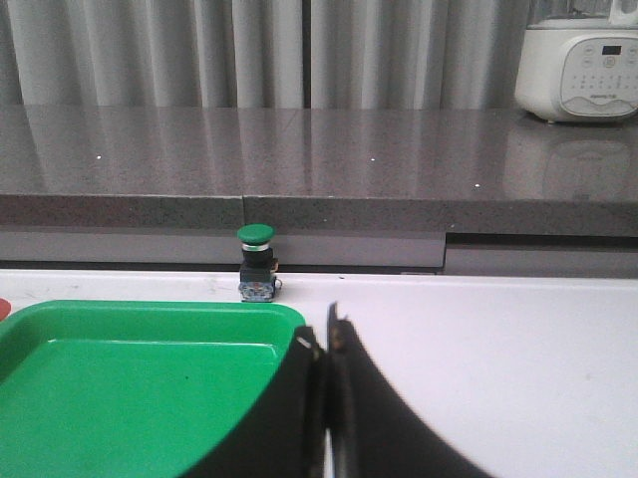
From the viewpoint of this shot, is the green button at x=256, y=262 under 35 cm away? No
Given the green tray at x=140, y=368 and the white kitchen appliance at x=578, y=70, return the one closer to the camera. green tray
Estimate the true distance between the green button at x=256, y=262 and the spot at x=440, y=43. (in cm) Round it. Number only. 71
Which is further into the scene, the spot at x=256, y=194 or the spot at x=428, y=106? spot at x=428, y=106
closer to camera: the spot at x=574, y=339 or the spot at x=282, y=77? spot at x=574, y=339
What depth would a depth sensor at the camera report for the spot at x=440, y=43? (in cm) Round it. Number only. 99
